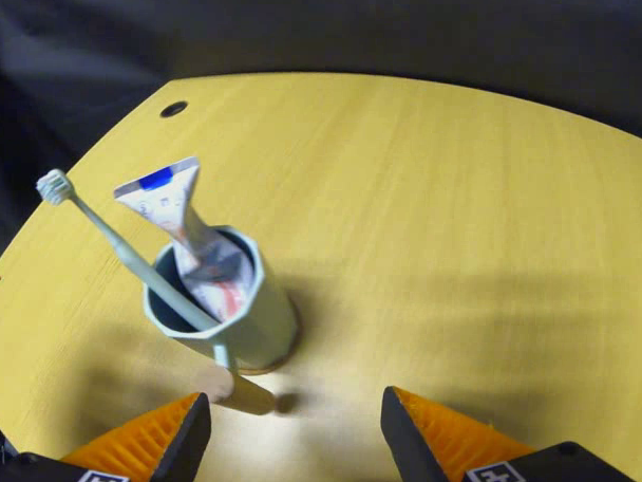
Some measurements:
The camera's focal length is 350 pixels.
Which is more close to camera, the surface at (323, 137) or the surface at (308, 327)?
The surface at (308, 327) is the nearer one.
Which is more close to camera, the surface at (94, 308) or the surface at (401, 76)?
The surface at (94, 308) is the nearer one.
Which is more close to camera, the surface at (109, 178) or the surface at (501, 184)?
The surface at (501, 184) is the nearer one.
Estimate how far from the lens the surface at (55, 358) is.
Maybe 27.1 centimeters.
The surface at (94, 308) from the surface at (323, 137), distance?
Around 35.3 centimeters, point to point.
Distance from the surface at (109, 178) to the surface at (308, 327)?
roughly 40.4 centimeters
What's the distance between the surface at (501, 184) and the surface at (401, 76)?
They're about 27.8 centimeters apart.
